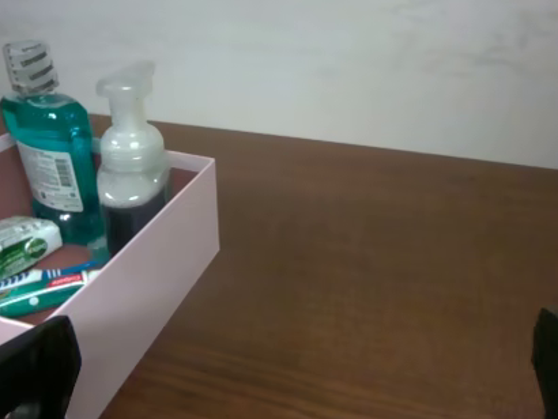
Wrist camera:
Distance, please: fingertips to the container at (151,280). I need it in cm. No need to be exact. Digits only.
21
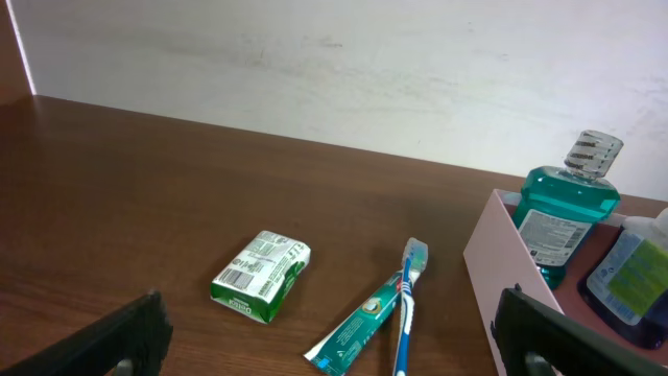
Distance, please: fingertips to the toothbrush at (407,298). I need it in cm. No need to be exact. Digits only.
22
